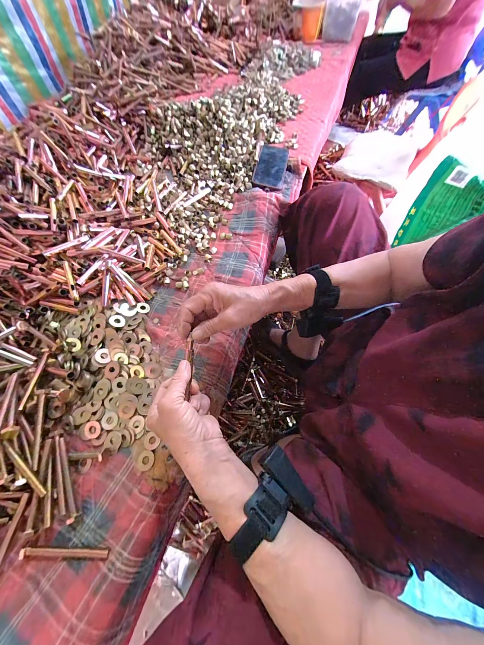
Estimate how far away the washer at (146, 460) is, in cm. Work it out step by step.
Edge pixels: (145, 449), (145, 471)
Actual size ≈ 3.0 cm
Size in pixels = 471 - 449 = 22 px
Focal length ≈ 230 px
Distance from the camera = focal length * actual size / size in pixels = 230 * 3.0 / 22 = 31.4 cm
